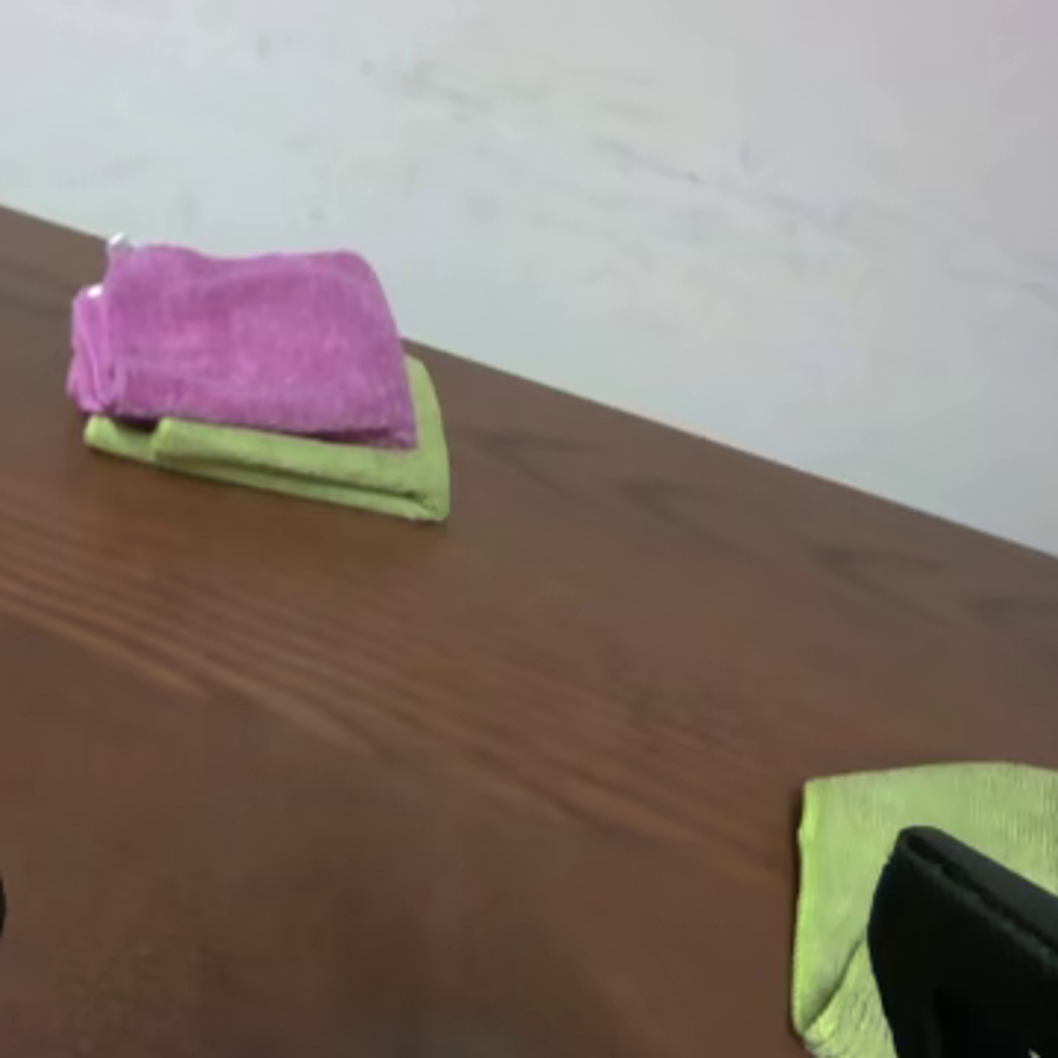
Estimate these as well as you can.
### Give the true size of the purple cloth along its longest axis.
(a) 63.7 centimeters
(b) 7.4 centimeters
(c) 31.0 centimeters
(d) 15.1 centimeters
(d)

